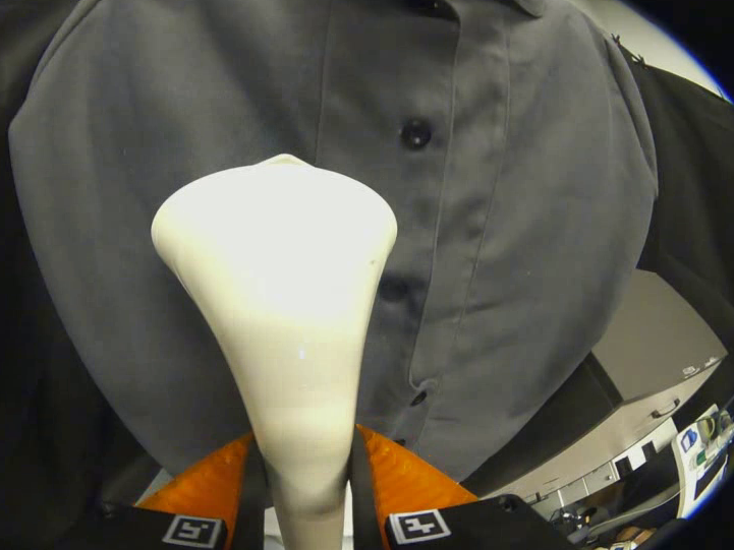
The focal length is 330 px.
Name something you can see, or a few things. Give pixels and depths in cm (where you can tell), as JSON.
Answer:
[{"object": "pale wall strip", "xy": [665, 52]}, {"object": "shirt", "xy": [217, 103], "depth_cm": 13.5}, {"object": "grey partition panel", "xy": [650, 337]}, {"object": "steamer", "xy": [283, 326], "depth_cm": 10.8}]

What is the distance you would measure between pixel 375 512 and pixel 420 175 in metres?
0.175

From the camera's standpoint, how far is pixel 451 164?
177mm

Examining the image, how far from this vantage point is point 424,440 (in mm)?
289

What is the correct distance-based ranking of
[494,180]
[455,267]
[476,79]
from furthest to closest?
[455,267] → [494,180] → [476,79]

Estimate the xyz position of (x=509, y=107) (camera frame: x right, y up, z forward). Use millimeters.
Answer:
(94, 119, 169)

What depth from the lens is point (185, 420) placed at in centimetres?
20.6

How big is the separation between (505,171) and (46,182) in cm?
28.1

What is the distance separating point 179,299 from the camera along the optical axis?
0.175 meters

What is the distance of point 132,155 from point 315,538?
240 mm

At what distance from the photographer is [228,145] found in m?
0.147

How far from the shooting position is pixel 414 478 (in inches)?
3.63

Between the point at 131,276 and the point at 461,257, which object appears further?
the point at 461,257

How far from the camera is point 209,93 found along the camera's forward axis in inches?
5.16

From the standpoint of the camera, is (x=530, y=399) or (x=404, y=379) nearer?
(x=404, y=379)

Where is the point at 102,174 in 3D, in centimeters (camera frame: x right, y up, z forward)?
(-14.2, 7.0, 13.4)

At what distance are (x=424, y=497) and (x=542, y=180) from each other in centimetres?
21.8

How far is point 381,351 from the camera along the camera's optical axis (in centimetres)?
22.4
